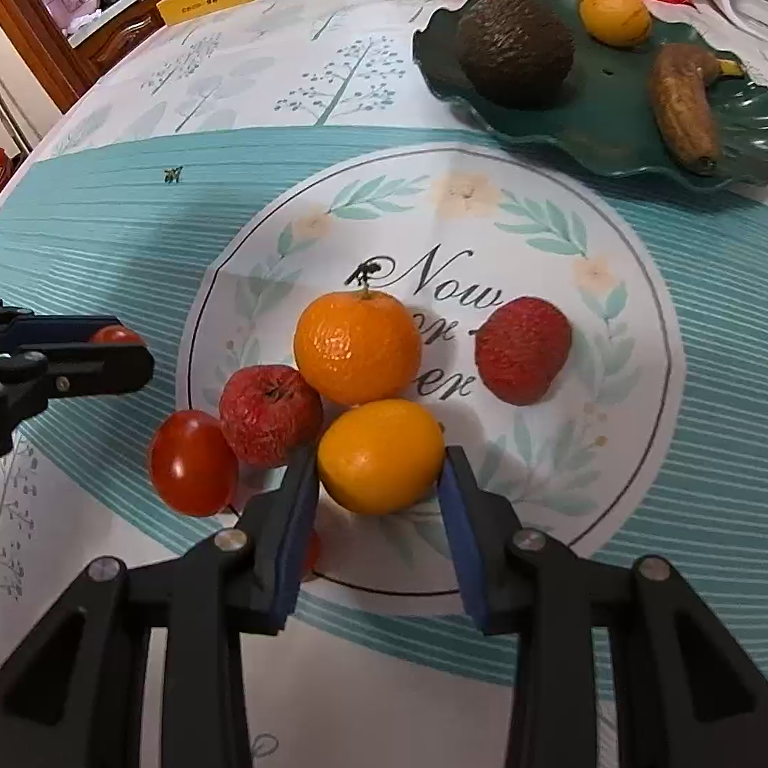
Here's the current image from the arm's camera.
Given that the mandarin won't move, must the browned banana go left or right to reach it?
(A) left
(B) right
(A)
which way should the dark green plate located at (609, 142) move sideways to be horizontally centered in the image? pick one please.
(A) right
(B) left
(B)
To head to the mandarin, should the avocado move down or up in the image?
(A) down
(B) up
(A)
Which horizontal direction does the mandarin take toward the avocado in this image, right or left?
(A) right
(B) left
(A)
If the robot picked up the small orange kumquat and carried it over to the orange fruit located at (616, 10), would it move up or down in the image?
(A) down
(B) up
(B)
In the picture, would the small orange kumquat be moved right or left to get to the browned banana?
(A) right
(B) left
(A)
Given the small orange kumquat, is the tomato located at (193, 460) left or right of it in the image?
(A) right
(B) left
(B)
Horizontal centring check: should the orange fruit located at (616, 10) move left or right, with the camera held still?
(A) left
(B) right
(A)
